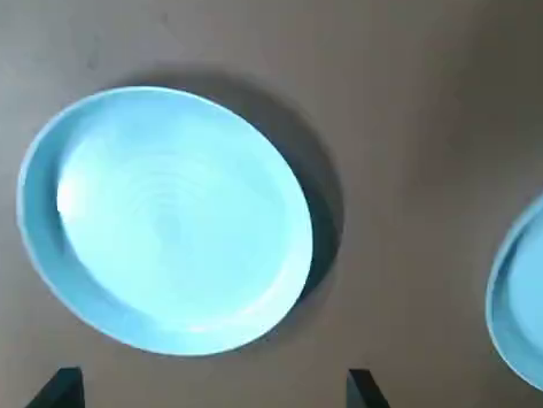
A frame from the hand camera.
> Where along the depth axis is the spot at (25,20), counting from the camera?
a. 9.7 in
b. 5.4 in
a
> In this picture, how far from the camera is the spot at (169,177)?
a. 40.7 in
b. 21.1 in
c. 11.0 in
c
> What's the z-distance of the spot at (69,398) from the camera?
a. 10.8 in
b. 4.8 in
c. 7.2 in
b
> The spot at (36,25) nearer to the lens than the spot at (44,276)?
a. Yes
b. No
a
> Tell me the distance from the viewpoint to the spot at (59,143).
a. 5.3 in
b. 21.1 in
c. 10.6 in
c
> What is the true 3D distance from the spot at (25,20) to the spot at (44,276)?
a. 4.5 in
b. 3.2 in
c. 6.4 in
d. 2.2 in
c
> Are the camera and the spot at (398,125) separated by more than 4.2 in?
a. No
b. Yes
b
